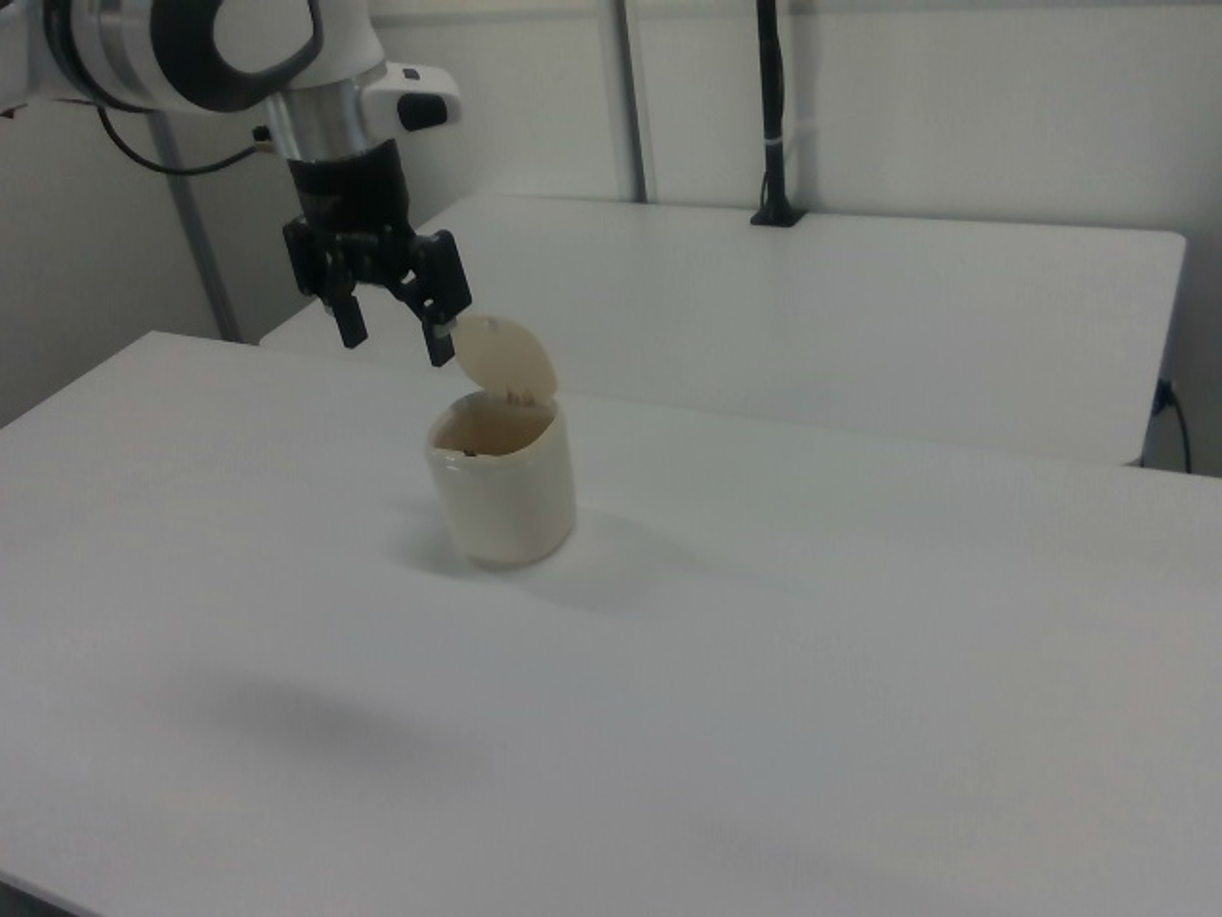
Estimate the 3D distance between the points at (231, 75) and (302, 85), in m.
0.082
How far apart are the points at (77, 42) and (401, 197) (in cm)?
22.4
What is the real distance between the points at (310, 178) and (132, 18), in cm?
16.4
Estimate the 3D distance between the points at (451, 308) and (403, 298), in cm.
3.7
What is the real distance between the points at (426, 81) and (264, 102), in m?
0.108
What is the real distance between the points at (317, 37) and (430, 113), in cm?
9.5
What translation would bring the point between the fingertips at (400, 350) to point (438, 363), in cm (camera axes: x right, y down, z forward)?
3.5, 1.3, -3.2
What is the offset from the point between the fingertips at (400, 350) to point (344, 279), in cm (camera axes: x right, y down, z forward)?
-3.8, -5.1, -2.4
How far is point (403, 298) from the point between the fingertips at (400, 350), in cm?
7.1
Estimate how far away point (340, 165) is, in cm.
80.3
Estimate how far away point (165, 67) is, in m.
0.652
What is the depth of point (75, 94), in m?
0.718
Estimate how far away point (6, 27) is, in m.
0.675
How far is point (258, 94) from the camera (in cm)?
69.3
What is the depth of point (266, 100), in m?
0.761
